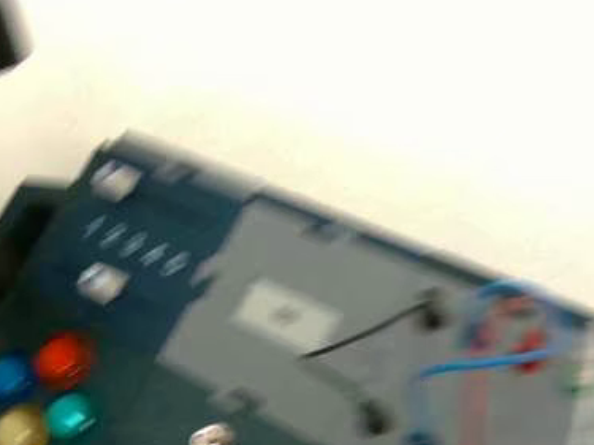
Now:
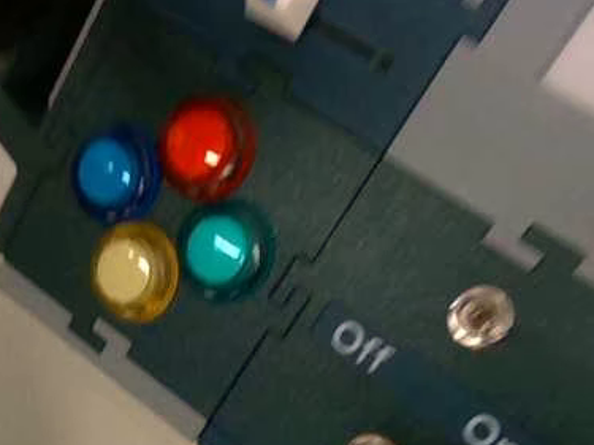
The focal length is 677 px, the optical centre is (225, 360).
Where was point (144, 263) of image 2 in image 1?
[25, 429]
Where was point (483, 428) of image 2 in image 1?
out of view
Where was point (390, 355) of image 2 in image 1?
out of view
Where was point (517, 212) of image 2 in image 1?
[228, 382]
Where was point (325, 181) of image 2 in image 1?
[127, 374]
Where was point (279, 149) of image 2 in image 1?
[103, 359]
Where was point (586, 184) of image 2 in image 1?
[258, 365]
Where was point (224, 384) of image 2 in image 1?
out of view
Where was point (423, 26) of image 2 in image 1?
[174, 293]
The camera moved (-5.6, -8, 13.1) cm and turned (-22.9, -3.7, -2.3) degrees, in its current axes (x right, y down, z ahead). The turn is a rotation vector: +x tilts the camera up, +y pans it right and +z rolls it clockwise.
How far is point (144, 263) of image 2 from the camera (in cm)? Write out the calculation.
In image 1: (25, 429)
Lens distortion: small
Without the rotation = (25, 429) rotated by (22.9, 3.7, 2.3) degrees = (68, 146)
Shift in y = 146 − 263 = -117 px
Pixels from centre = 146 − 360 = -214 px
Depth = (focal length × move down − pixels from centre × move ahead) / shift = (677 × (-8) − (-214) × 13.1) / (-117) = (-5416 − (-2803.4)) / (-117) = -2612.6 / (-117) = 22.3 cm
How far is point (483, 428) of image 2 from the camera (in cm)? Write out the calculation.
In image 1: out of view, so can't triangulate
Depth ≈ 19.2 cm
